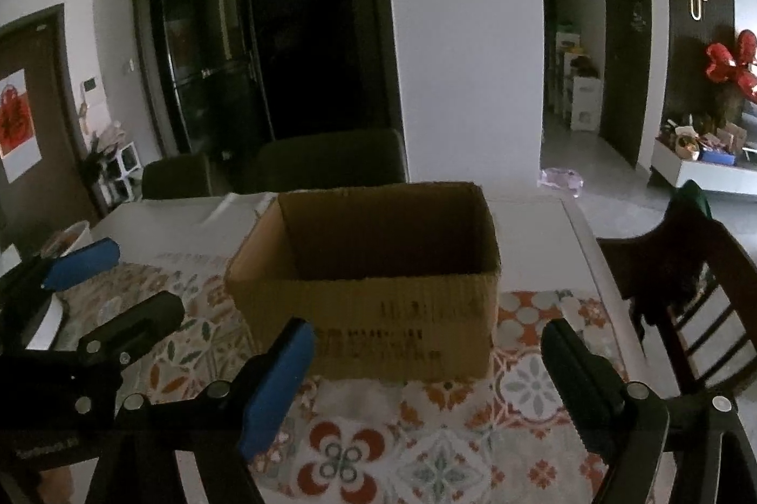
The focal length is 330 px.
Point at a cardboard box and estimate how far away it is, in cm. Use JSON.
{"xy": [355, 259], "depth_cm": 40.1}
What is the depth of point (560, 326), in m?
0.100
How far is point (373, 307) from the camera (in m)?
0.246
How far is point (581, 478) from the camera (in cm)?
20.7
